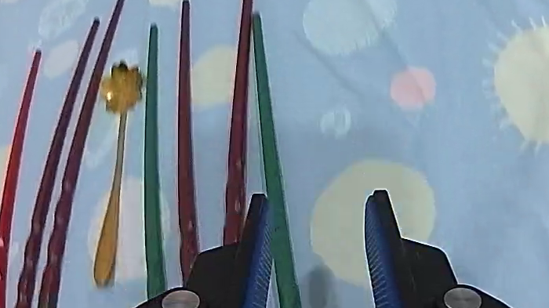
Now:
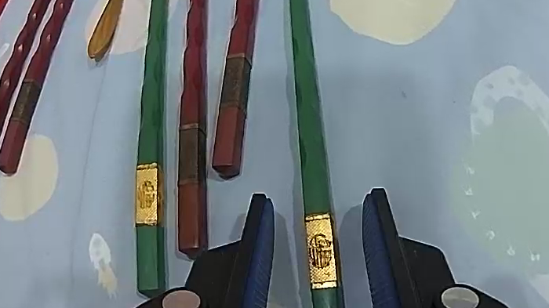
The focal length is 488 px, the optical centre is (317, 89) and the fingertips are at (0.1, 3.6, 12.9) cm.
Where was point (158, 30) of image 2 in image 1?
[155, 262]
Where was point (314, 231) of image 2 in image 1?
out of view
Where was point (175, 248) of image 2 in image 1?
out of view
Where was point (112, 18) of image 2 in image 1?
[111, 240]
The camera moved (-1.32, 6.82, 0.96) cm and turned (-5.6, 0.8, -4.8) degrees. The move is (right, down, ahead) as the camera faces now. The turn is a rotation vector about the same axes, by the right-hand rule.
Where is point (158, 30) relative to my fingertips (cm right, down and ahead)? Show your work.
Match in image 1: (155, 262)
Lens distortion: too large to triangulate
Depth by eye ≈ 17.4 cm
Right of the camera ≈ -5.9 cm
Down from the camera ≈ -2.2 cm
From the fingertips = (right, down, depth) - fingertips = (-5.9, -2.2, 17.4) - (0.1, 3.6, 12.9) = (-6.0, -5.8, 4.5) cm
Is that point where the fingertips would close? no
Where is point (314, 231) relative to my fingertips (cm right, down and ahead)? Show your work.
Match in image 1: out of view, so can't triangulate
Depth by eye ≈ 12.2 cm
Right of the camera ≈ -0.1 cm
Down from the camera ≈ 3.7 cm
From the fingertips = (right, down, depth) - fingertips = (-0.1, 3.7, 12.2) - (0.1, 3.6, 12.9) = (-0.2, 0.1, -0.7) cm
Is that point where the fingertips would close? yes
